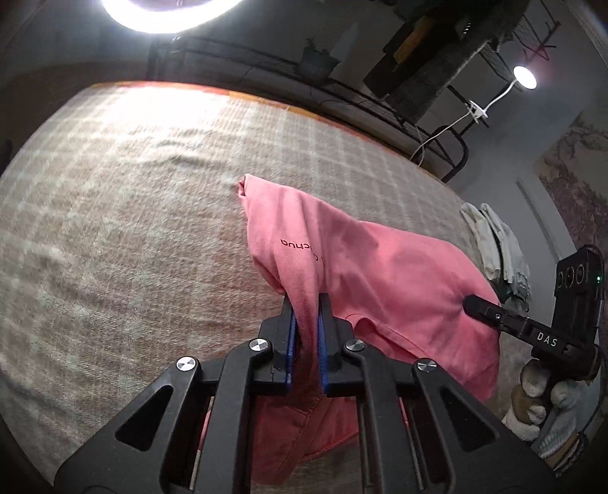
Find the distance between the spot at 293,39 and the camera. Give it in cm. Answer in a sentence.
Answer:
Along the camera's viewing axis, the spot at 293,39 is 84.5 centimetres out.
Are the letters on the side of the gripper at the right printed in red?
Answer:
No, the letters on that gripper are white.
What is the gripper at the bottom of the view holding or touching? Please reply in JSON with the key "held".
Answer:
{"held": "pink cloth"}
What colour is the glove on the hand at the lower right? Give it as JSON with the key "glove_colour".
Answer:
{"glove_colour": "white"}
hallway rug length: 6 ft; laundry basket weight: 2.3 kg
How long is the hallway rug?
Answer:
6 ft
